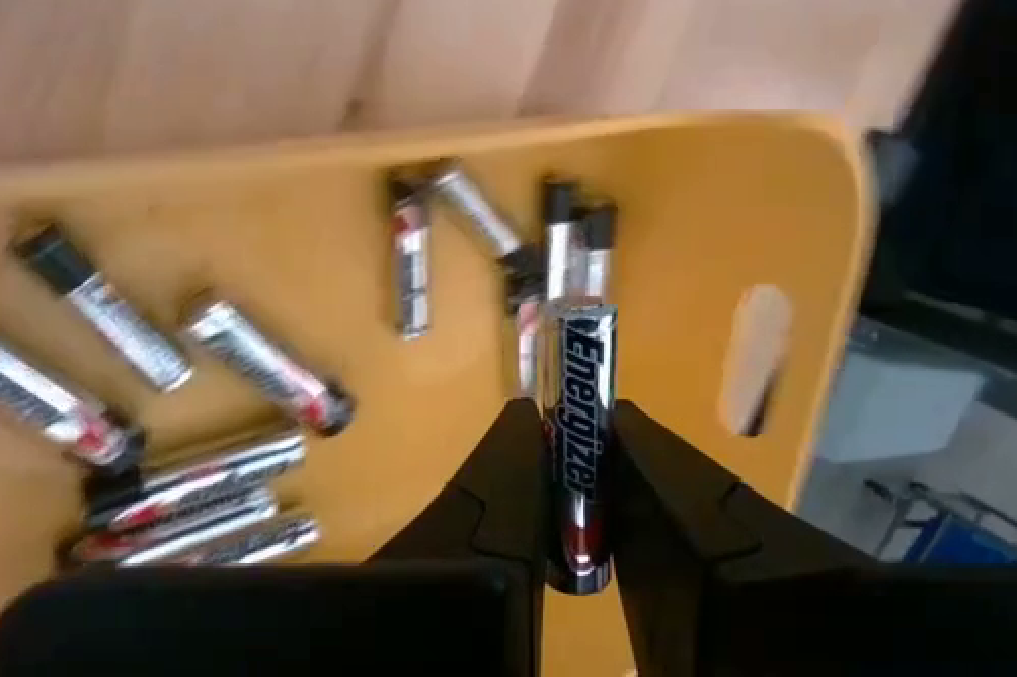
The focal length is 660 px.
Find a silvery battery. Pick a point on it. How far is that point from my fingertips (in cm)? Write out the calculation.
Where the fingertips would meet: at (570, 433), depth: about 11.0 cm
Silvery battery: at (187, 481), depth: about 15.6 cm
Ahead = object depth - fingertip depth = 15.6 - 11.0 = 4.6 cm
Right of the fingertips: about -8.7 cm
Down from the fingertips: about 2.0 cm
Distance = sqrt(ahead^2 + right^2 + down^2) = sqrt(4.6^2 + (-8.7)^2 + 2.0^2) = 10.0 cm
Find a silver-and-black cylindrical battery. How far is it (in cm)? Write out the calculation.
Pixel: (47, 252)
Edge pixels: (29, 233), (180, 383)
Size in pixels = sqrt((180 - 29)^2 + (383 - 233)^2) = 213 px
Actual size: about 4.4 cm
Distance from the camera = focal length * actual size / size in pixels = 660 * 4.4 / 213 = 13.6 cm
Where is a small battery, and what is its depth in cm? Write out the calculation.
Pixel: (298, 392)
Edge pixels: (192, 307), (347, 424)
Size in pixels = sqrt((347 - 192)^2 + (424 - 307)^2) = 194 px
Actual size: about 5.1 cm
Distance from the camera = focal length * actual size / size in pixels = 660 * 5.1 / 194 = 17.4 cm
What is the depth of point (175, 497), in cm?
15.6
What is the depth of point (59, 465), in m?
0.15
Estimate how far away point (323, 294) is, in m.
0.17
